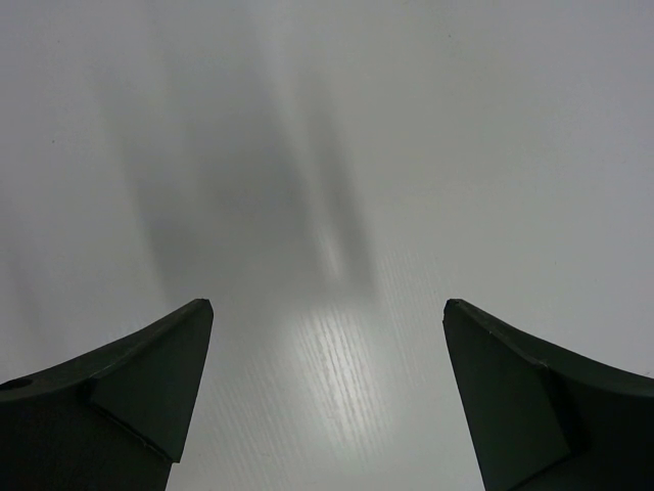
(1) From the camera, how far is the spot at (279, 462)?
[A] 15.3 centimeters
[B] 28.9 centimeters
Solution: B
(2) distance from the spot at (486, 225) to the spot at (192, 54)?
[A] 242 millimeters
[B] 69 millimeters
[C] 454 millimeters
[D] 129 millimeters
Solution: A
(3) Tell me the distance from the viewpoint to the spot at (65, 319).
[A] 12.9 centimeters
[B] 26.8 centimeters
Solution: B
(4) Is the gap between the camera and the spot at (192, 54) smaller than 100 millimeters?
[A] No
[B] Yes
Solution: A
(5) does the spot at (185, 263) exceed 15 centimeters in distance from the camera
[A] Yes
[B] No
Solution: A
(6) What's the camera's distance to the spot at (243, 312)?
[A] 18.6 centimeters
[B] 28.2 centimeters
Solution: B
